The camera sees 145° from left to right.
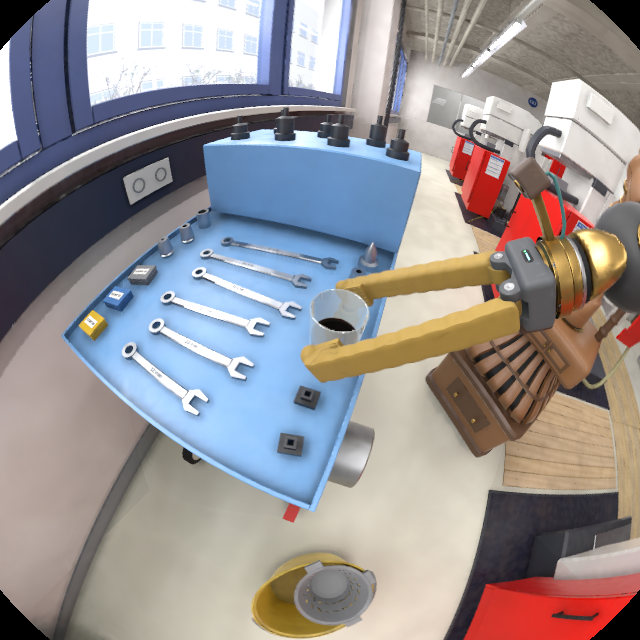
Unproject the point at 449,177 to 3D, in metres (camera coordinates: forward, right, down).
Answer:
(4.432, 2.851, -3.137)

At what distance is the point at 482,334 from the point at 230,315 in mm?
321

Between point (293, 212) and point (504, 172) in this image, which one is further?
point (504, 172)

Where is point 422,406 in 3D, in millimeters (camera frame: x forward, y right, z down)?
(1123, 505, 426)

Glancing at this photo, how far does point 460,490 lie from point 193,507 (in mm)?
1155

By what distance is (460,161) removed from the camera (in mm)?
3952

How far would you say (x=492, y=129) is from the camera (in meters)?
2.114

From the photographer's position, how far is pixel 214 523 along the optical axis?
706mm

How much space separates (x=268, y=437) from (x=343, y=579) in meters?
0.772

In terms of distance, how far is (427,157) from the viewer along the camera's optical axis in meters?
5.906

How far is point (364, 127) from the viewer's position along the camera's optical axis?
6.426 ft

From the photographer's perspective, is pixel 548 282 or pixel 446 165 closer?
pixel 548 282

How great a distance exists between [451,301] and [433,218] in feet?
4.886

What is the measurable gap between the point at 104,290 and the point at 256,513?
92.3 centimetres

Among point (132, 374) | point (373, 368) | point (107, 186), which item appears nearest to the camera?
point (373, 368)

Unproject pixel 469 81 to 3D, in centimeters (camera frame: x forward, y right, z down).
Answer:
(403.0, 437.2, -697.5)

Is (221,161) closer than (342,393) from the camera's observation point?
No

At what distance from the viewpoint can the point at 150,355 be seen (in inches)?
11.99

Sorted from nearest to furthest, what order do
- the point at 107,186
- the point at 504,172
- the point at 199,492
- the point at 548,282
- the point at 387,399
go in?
the point at 548,282 < the point at 107,186 < the point at 199,492 < the point at 387,399 < the point at 504,172

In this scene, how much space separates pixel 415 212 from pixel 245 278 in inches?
111.32

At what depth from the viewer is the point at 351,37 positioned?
3.827 ft

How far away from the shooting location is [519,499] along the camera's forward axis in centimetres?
75.2

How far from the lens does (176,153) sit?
54.2 cm
